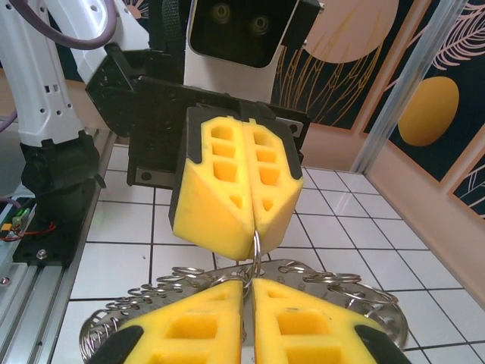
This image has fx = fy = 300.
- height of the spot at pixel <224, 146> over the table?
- 32.0 centimetres
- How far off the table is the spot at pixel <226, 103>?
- 32.4 centimetres
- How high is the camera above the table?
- 37.7 centimetres
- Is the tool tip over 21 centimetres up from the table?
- yes
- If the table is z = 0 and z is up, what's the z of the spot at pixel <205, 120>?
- 32.4 centimetres
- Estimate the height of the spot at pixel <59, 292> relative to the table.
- 0.0 centimetres
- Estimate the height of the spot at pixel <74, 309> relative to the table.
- 0.0 centimetres
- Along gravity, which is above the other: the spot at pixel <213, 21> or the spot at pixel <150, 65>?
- the spot at pixel <213, 21>
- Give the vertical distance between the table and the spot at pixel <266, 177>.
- 31.4 centimetres
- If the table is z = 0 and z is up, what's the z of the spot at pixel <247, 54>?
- 34.9 centimetres
